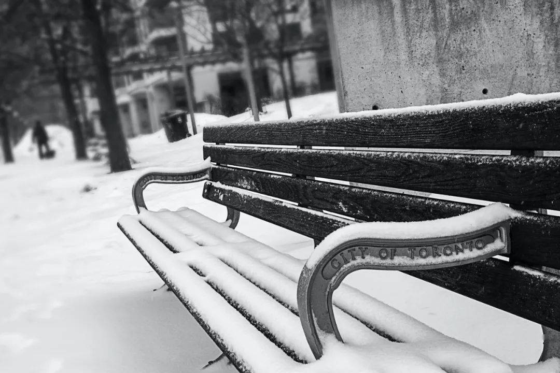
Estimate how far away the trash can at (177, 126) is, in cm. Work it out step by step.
Edge pixels: (171, 110), (180, 140)
Physical size ≈ 27.0 cm
Size in pixels = √((180 − 171)² + (140 − 110)²) = 31 px
Focal length ≈ 590 px
Distance from the camera = focal length × physical size ÷ size in pixels = 590 × 27.0 ÷ 31 = 513.9 cm
